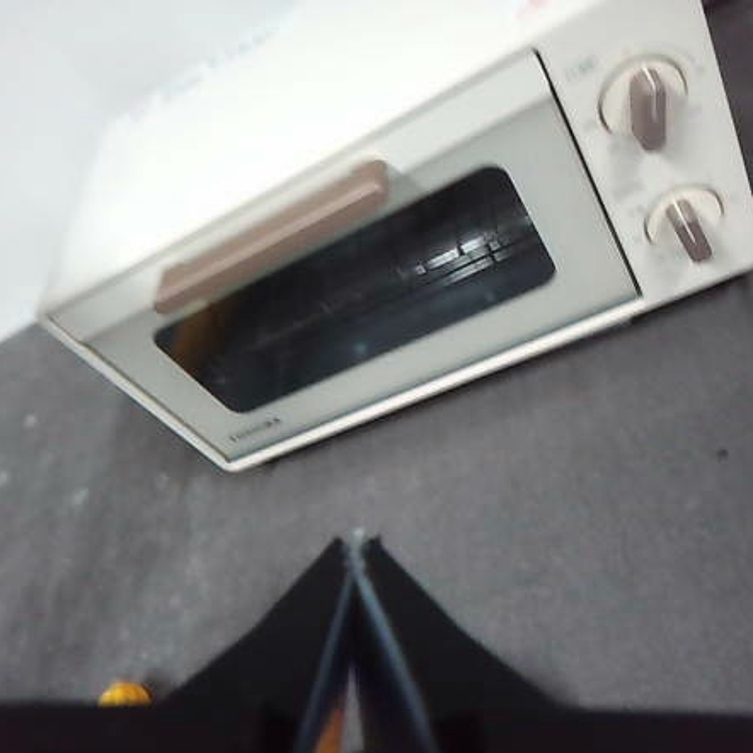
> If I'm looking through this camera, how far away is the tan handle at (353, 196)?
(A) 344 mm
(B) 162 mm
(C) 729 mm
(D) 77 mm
A
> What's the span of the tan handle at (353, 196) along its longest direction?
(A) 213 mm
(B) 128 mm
B
